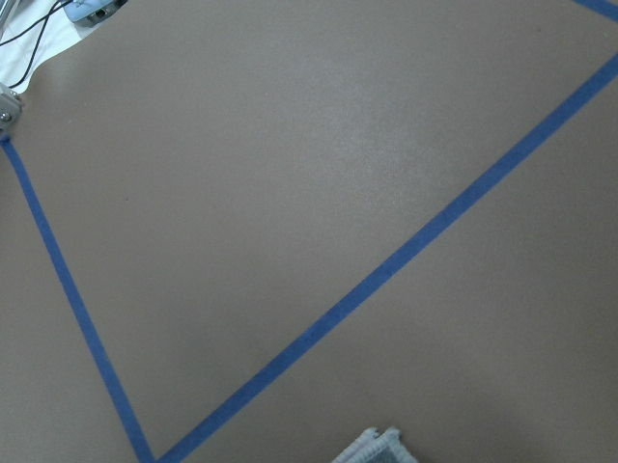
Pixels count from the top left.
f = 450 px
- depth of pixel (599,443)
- 20.1 centimeters
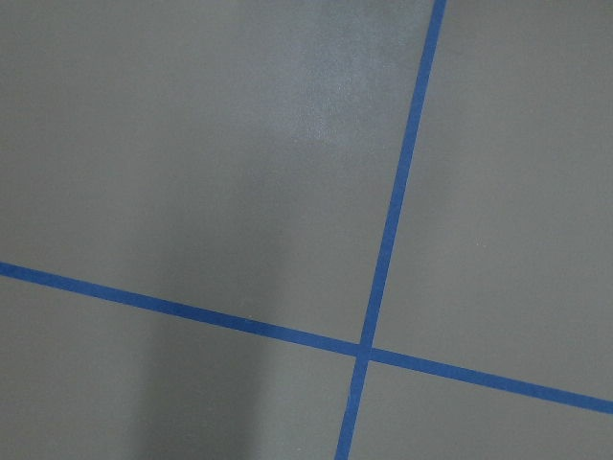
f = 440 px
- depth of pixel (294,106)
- 36.8 centimeters
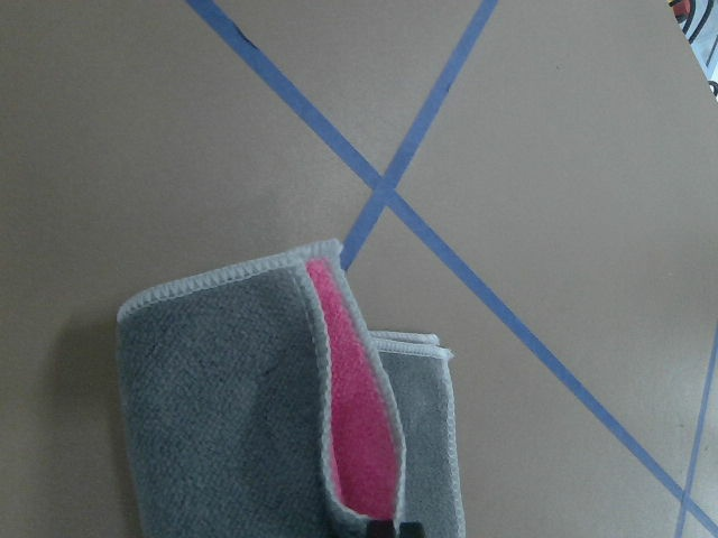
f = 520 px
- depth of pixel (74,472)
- 17.0 centimeters
